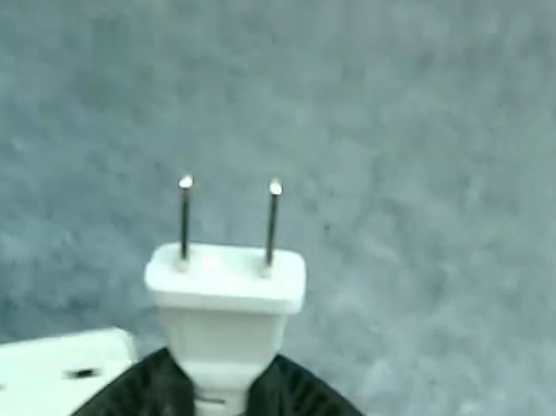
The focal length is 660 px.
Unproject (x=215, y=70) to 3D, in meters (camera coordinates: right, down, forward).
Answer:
(-0.017, -0.037, 0.178)

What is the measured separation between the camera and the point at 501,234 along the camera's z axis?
0.18 metres

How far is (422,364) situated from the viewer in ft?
0.56

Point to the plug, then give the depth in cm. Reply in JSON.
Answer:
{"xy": [222, 285], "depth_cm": 10.0}

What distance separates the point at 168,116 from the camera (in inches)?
6.89

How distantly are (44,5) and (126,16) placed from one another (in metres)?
0.02

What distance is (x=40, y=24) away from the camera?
0.17 m

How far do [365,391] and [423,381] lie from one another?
0.02 metres

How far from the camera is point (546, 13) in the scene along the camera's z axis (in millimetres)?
190

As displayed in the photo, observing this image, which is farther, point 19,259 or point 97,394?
point 19,259

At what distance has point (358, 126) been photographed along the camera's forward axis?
18.0 cm

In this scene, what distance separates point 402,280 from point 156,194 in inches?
2.71

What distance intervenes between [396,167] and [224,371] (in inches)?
3.50

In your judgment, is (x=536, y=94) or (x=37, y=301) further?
(x=536, y=94)

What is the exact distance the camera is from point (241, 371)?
11.1cm

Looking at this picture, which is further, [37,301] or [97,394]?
[37,301]

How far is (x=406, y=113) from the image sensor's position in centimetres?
18.2

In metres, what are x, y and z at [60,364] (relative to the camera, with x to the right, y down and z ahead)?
(-0.049, 0.035, 0.145)
